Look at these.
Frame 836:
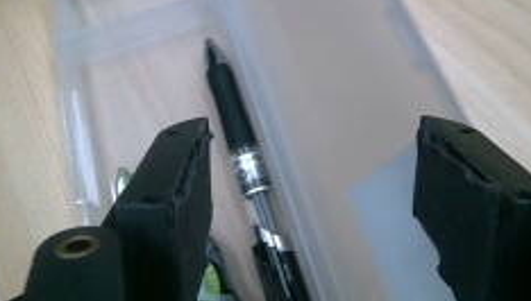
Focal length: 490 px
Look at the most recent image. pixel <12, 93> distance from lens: 8.6 inches
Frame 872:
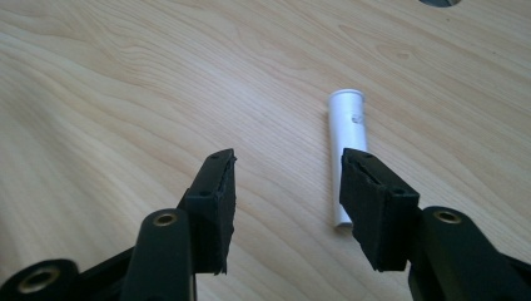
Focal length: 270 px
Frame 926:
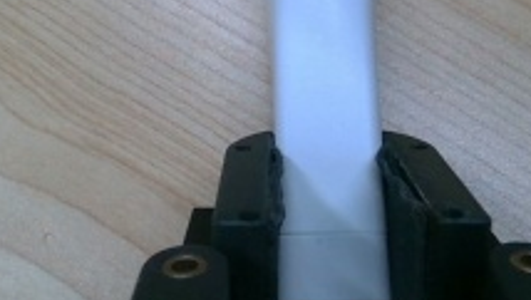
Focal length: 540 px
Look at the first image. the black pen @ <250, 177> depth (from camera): 7.2 inches
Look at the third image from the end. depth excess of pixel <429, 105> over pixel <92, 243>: 5.0 inches
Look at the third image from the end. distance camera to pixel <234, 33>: 8.6 inches
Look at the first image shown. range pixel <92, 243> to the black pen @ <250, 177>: 4.5 inches
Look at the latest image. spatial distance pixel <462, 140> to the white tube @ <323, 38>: 1.9 inches
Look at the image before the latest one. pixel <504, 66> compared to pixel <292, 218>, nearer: Pixel <292, 218>
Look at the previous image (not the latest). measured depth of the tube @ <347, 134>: 6.8 inches
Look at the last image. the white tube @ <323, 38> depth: 3.4 inches
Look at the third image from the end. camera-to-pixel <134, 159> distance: 7.9 inches
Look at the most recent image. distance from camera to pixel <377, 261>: 3.2 inches
